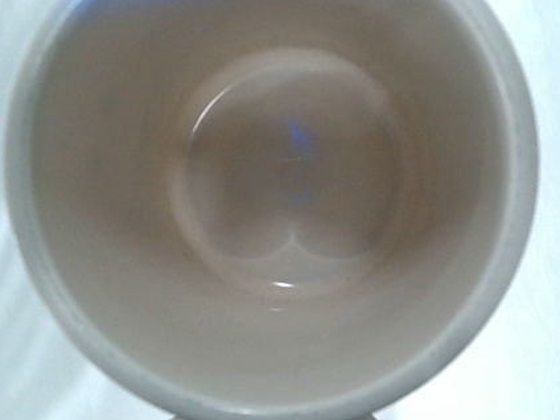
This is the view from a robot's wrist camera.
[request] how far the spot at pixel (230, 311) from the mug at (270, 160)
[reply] About 2.4 in.
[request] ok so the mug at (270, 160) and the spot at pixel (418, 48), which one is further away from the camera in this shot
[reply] I think the mug at (270, 160).
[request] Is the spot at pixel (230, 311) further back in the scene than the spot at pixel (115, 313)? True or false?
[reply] true
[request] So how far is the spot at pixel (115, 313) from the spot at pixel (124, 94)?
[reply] They're about 2.3 in apart.
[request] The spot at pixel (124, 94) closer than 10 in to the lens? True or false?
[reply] true
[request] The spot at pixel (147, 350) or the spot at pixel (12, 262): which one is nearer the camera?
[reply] The spot at pixel (147, 350) is nearer the lens.
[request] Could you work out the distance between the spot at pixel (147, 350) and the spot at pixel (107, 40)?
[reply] Best guess: 2.7 in.
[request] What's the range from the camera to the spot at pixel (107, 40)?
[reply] Around 4.5 in.
